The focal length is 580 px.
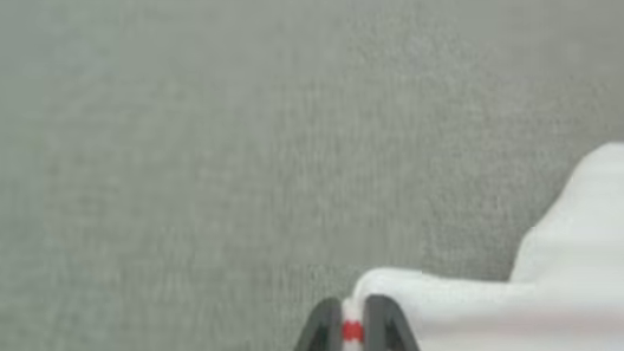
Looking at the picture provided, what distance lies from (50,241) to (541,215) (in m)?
0.146

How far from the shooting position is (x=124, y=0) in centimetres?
28.6

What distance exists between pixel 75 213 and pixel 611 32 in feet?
0.722

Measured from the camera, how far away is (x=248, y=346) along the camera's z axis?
142 millimetres

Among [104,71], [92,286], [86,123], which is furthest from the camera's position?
[104,71]

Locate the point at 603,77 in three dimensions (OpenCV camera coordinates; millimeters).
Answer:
(110, -37, 219)

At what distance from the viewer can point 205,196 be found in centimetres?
18.1

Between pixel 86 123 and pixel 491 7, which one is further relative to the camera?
pixel 491 7

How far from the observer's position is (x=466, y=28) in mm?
250

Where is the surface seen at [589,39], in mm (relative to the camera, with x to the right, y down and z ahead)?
(114, -55, 242)

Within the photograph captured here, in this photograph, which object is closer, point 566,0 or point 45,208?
point 45,208

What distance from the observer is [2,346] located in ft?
0.478

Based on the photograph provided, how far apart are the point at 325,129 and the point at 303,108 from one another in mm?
15

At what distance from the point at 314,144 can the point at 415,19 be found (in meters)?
0.094

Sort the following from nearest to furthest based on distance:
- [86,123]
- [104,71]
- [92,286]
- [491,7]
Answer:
[92,286], [86,123], [104,71], [491,7]

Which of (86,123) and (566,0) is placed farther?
(566,0)

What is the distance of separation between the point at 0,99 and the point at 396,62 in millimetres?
149

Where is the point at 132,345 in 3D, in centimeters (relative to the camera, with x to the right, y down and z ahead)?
(-4.6, 4.3, 14.4)

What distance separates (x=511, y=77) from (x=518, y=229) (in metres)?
0.078

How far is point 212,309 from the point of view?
0.493 feet

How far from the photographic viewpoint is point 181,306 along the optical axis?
0.151 metres

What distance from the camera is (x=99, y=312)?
152 mm

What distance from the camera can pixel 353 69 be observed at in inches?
8.99
